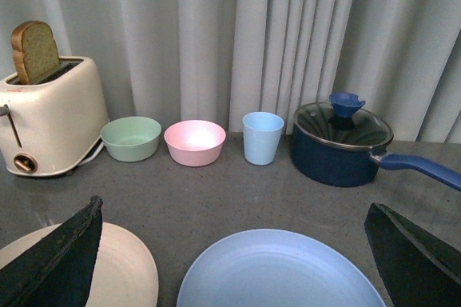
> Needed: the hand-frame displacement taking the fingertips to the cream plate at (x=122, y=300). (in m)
0.101 metres left / 0.262 metres down / 0.141 metres forward
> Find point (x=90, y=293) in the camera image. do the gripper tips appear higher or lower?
higher
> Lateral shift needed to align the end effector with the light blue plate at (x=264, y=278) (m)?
0.063 metres right
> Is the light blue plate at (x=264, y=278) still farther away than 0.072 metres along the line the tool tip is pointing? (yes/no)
yes
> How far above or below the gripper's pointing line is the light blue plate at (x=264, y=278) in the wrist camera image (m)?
0.268 metres down
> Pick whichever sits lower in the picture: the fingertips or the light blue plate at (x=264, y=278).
the light blue plate at (x=264, y=278)
